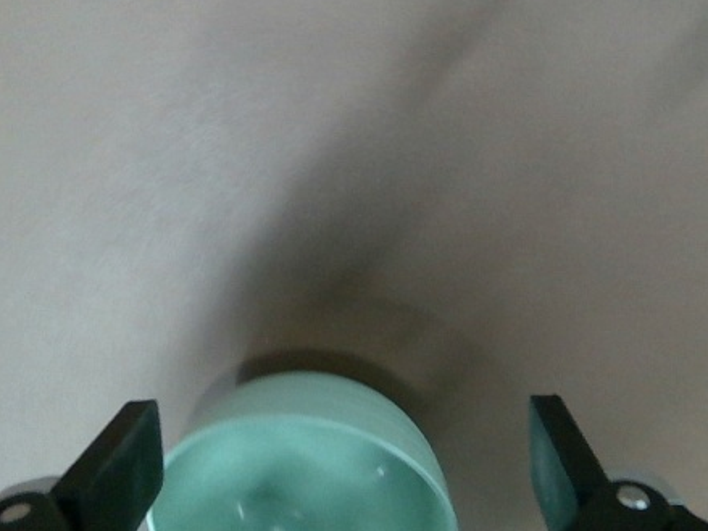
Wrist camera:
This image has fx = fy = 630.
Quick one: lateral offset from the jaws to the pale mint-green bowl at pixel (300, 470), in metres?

0.030 to the left

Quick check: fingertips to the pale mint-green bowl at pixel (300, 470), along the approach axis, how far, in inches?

4.8

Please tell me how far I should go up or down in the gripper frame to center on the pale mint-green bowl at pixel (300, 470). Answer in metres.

0.094 down

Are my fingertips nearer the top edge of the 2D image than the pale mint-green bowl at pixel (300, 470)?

yes

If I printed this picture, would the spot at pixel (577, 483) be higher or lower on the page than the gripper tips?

lower

